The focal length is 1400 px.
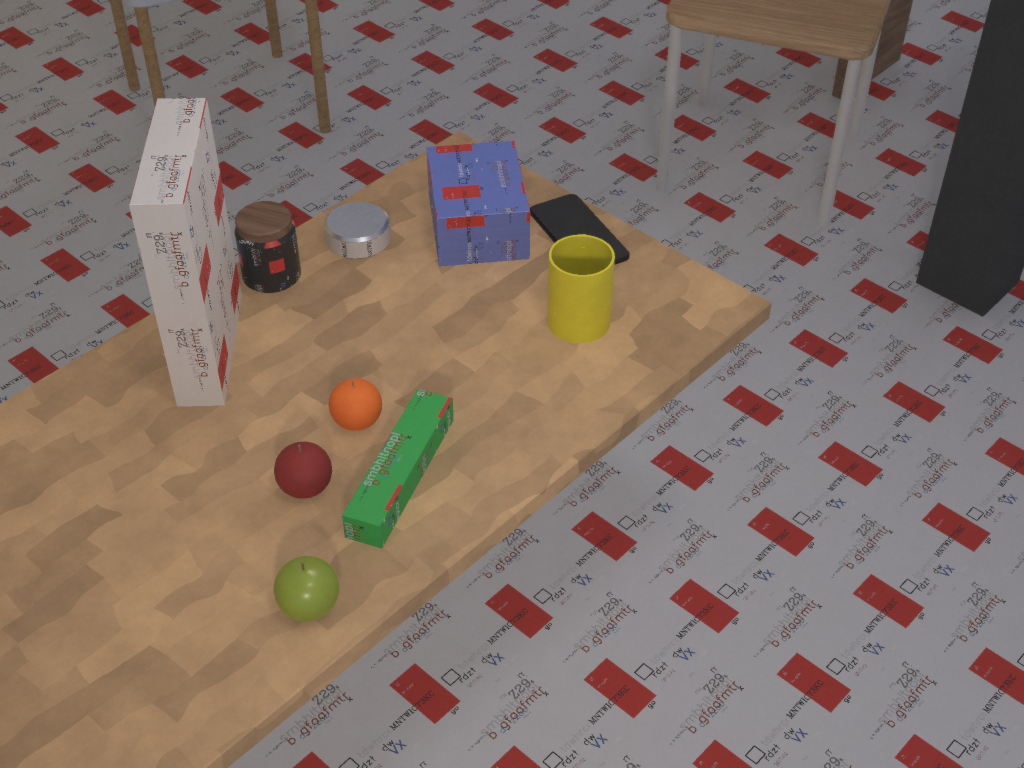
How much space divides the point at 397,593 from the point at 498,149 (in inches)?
26.97

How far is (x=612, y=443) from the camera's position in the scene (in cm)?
161.7

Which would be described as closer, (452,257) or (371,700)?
(452,257)

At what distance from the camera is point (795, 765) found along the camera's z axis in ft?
7.21

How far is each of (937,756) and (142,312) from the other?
5.893 ft

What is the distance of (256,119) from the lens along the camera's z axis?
11.400 ft

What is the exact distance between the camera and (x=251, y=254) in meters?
1.73

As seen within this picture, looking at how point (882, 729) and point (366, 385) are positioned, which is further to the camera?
point (882, 729)

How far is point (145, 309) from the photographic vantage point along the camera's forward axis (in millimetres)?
2968

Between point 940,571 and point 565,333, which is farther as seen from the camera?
point 940,571

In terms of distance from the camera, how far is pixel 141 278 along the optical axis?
3.04 m

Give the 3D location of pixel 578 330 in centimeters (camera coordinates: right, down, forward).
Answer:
(8.1, -6.5, 169.6)

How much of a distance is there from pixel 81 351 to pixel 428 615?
0.99 meters

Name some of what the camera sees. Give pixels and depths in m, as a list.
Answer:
- mug [580,295]: 1.657 m

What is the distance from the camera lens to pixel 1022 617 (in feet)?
7.88

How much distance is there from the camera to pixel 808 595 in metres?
2.43

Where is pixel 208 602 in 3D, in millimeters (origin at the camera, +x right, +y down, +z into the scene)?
(-311, 224, 1433)

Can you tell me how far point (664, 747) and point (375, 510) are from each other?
0.95 meters
